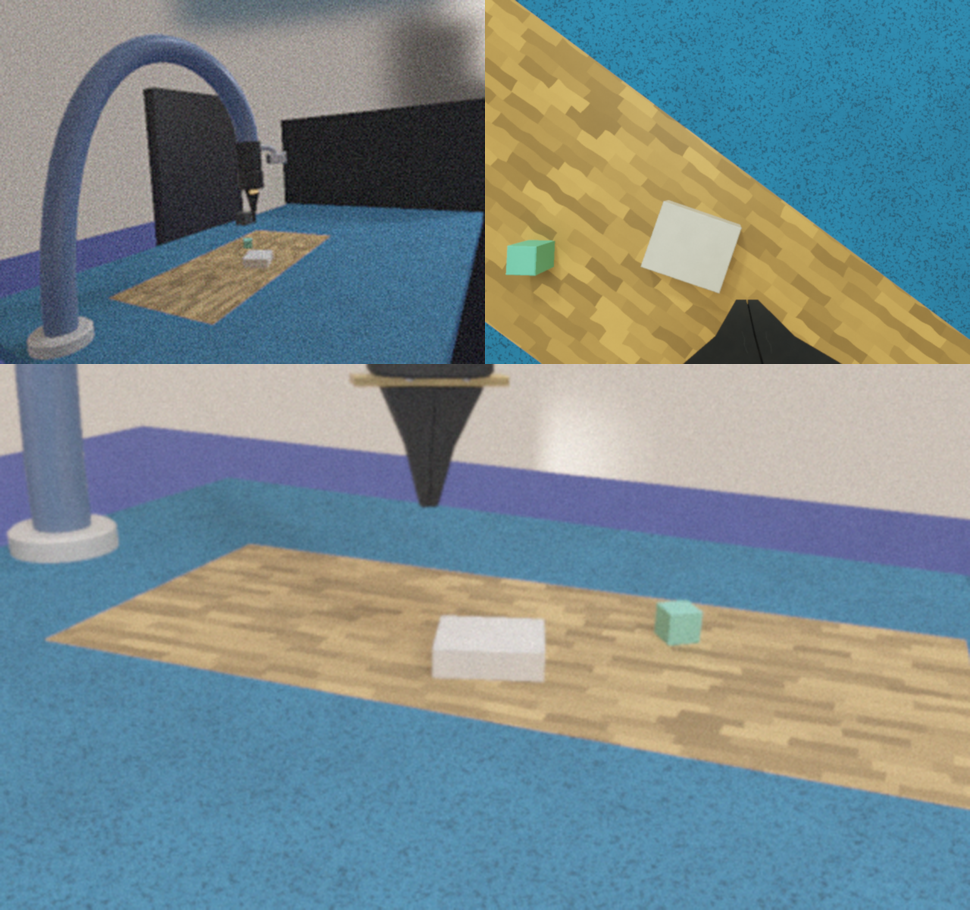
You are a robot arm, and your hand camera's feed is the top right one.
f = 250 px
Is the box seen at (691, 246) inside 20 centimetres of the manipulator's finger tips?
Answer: Yes
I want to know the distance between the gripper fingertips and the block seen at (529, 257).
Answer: ~19.3 centimetres
